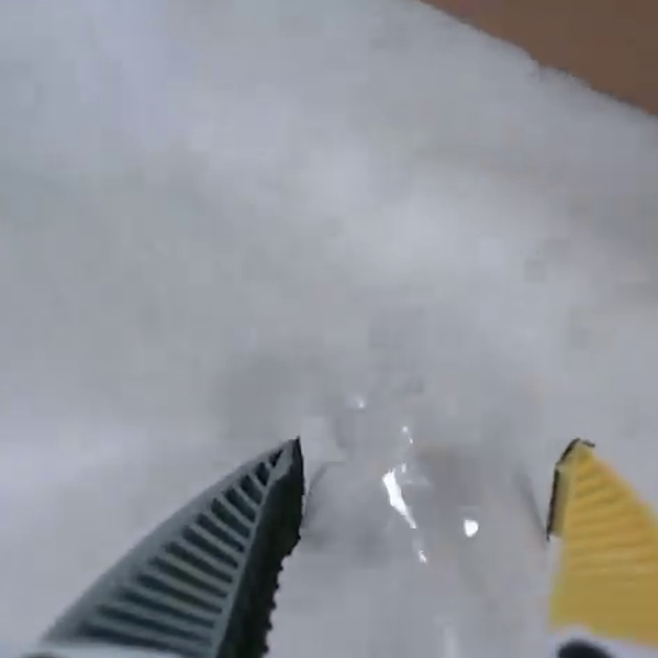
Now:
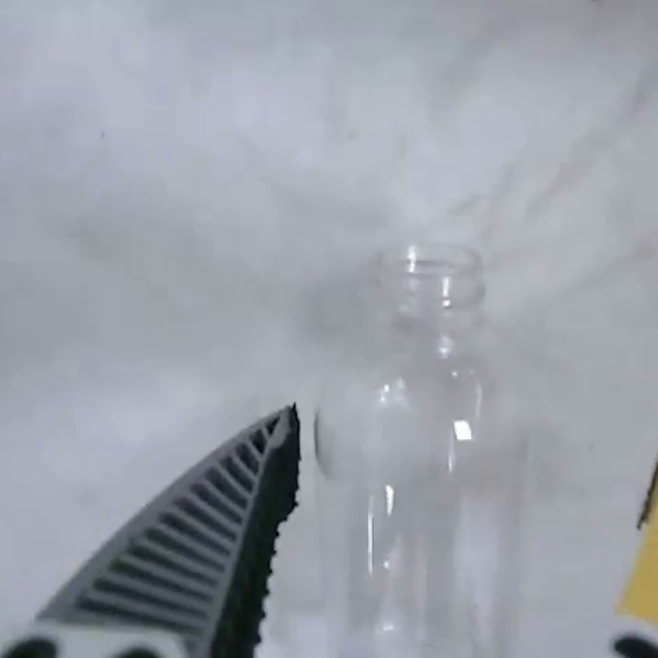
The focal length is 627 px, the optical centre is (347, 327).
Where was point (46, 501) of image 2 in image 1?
out of view
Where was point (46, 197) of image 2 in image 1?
out of view
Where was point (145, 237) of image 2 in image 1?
[32, 197]
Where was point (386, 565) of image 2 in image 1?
hidden
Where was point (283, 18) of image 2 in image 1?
[254, 49]
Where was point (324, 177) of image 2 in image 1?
[240, 208]
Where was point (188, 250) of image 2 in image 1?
[74, 226]
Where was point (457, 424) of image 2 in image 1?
hidden
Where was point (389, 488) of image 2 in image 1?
hidden
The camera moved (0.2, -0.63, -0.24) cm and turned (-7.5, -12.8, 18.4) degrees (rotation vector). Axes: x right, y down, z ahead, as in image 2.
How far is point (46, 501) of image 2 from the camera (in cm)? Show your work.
In image 1: out of view, so can't triangulate
Depth by eye ≈ 15.1 cm
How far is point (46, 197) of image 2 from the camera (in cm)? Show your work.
In image 1: out of view, so can't triangulate
Depth by eye ≈ 12.6 cm
